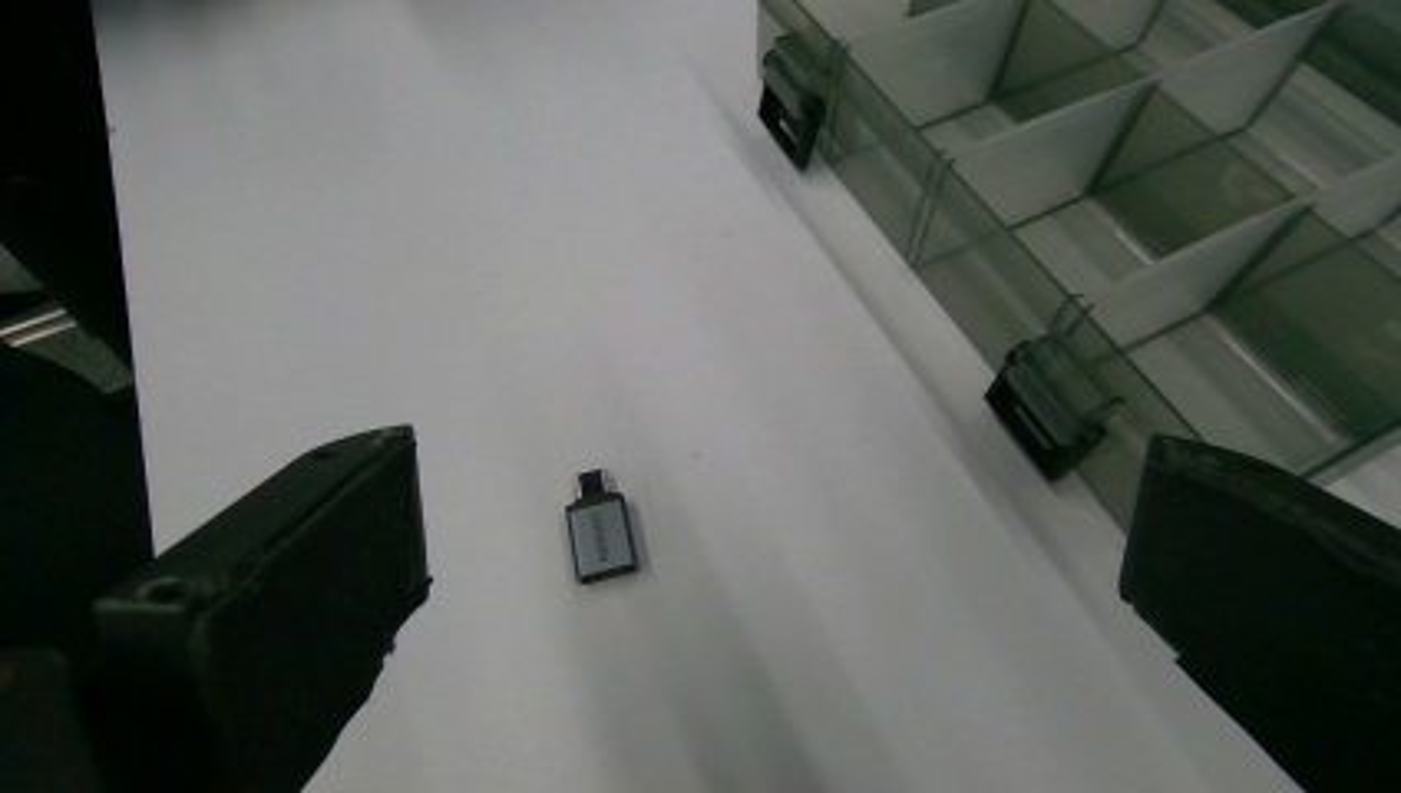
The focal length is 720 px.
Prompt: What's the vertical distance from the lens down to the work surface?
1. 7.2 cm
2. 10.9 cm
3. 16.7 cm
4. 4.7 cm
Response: 3

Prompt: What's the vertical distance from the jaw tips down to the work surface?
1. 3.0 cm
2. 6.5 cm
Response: 2

